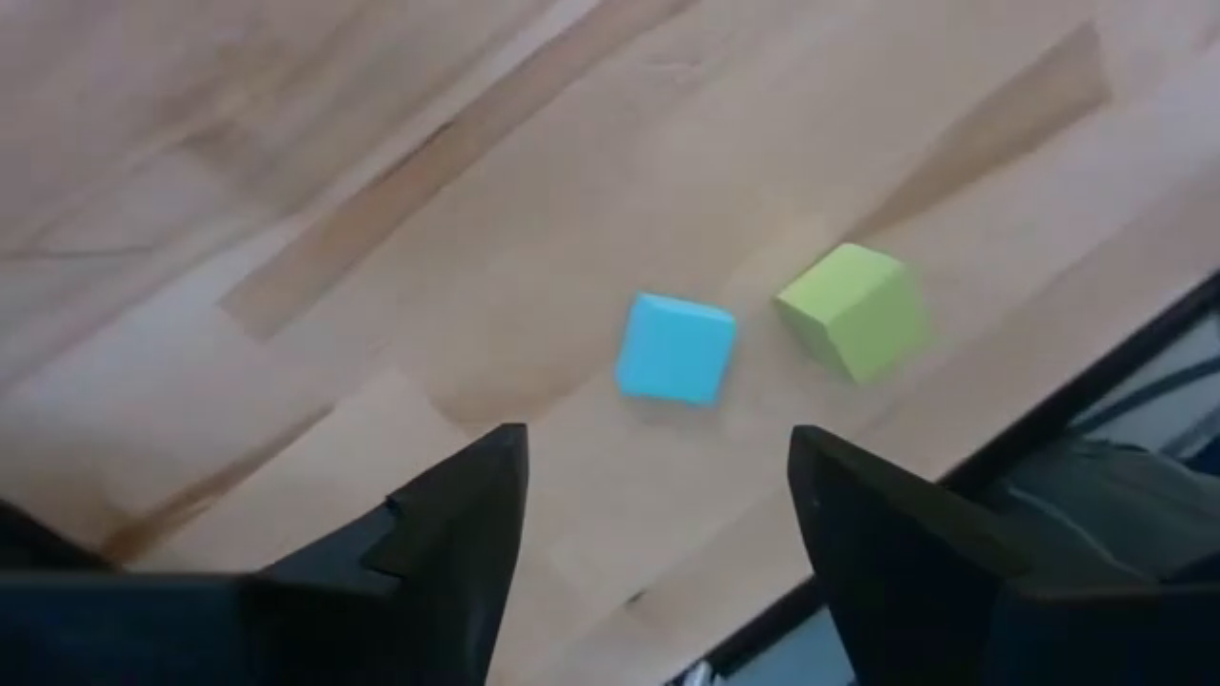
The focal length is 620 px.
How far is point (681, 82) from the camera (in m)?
0.177
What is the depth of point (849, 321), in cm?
18.3
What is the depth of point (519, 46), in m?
0.163
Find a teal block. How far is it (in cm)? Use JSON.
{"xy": [677, 347], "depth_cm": 19.9}
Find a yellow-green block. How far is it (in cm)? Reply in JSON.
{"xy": [853, 309], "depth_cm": 18.2}
